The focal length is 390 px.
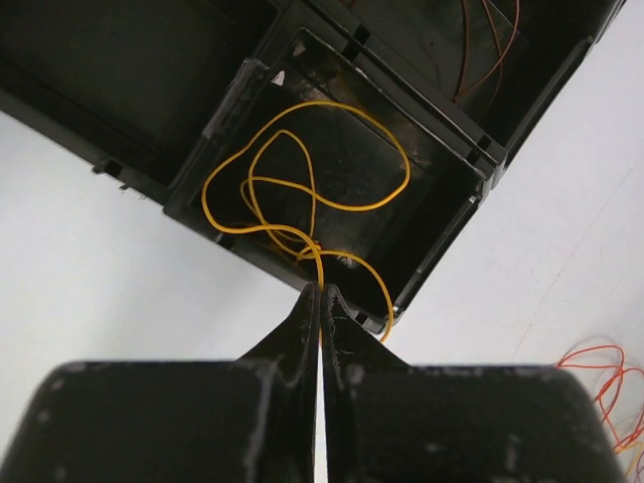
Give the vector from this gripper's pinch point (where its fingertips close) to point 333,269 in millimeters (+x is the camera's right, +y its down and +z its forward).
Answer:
(8, 1, 148)

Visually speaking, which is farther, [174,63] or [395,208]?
[395,208]

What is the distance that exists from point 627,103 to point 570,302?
0.575 ft

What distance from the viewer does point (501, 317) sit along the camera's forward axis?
1.139 feet

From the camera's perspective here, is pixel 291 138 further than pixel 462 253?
No

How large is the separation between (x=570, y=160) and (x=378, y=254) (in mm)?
179

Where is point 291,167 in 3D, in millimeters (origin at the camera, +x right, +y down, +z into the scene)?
(-24, -54, 275)

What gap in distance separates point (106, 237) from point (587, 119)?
37.8cm

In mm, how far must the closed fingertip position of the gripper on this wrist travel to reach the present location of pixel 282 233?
126

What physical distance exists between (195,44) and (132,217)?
0.396ft

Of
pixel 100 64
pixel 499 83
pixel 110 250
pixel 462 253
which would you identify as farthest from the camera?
pixel 462 253

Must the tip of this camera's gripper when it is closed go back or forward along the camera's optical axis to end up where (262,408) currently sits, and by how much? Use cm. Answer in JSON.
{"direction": "back", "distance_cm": 11.4}

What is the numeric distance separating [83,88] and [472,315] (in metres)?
0.34

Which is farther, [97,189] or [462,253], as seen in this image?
[462,253]

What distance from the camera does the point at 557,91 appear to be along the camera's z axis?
26.8 centimetres

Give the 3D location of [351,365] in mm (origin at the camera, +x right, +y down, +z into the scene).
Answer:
(5, 23, 75)

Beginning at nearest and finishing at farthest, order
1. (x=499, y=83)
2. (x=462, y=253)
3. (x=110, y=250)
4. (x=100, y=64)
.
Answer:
(x=100, y=64) → (x=110, y=250) → (x=499, y=83) → (x=462, y=253)

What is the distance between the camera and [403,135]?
252 mm

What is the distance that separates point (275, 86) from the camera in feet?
0.84

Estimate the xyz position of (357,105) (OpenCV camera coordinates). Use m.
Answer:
(0.021, -0.092, 0.260)

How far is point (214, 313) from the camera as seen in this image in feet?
0.97

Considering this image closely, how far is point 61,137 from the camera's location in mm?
180

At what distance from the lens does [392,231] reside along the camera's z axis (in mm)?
304

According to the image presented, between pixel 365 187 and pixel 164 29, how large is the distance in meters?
0.17

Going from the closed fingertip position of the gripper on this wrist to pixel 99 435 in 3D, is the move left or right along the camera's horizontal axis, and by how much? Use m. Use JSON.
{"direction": "left", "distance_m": 0.016}

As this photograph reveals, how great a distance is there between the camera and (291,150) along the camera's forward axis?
0.27 meters

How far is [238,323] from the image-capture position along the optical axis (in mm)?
301
